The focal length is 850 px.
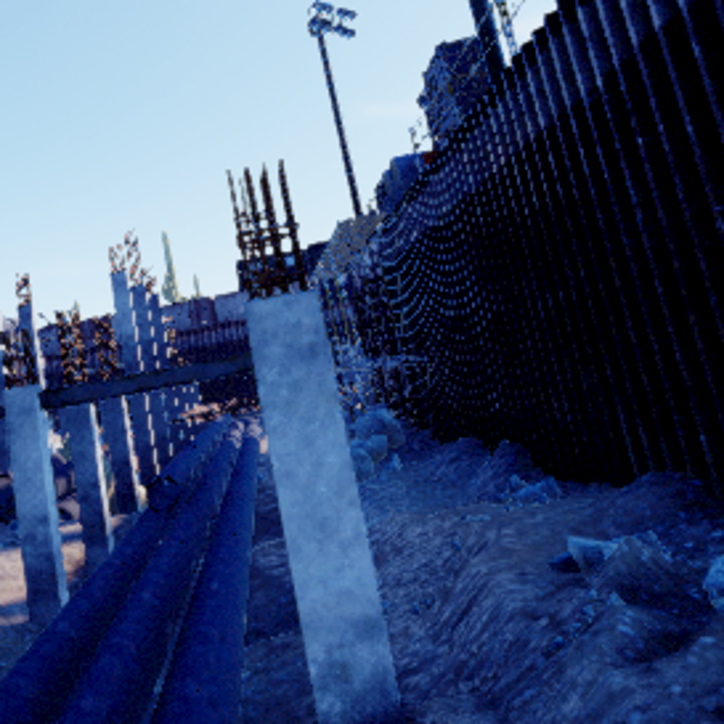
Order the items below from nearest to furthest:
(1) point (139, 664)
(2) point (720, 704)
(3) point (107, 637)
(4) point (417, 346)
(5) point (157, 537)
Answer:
(2) point (720, 704), (1) point (139, 664), (3) point (107, 637), (5) point (157, 537), (4) point (417, 346)

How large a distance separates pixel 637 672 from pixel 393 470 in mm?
16449

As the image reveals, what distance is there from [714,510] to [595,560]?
2094mm

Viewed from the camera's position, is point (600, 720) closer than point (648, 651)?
Yes

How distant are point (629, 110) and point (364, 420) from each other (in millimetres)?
17748

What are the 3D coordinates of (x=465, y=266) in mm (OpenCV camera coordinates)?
(2003, -2073, 17648)

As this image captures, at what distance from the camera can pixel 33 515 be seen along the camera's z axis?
53.1ft

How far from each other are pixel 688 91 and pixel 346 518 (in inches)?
200

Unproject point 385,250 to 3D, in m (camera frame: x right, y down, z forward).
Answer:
(0.63, -3.62, 26.56)

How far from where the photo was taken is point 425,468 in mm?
20590

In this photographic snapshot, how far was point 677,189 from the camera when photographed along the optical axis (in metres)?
8.80

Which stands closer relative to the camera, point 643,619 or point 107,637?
point 643,619

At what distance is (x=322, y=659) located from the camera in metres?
6.80

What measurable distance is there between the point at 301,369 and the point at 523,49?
712 cm

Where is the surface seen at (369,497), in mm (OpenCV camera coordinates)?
(16, 2647, 19195)

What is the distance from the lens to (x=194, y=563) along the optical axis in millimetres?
13560

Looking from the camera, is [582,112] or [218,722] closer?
[218,722]

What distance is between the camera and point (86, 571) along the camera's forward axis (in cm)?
2190

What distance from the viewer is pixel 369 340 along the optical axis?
34429 mm

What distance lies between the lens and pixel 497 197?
14.6 meters

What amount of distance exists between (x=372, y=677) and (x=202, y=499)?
11683mm

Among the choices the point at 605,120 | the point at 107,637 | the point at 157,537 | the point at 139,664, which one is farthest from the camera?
the point at 157,537

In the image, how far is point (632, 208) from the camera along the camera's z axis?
1011cm
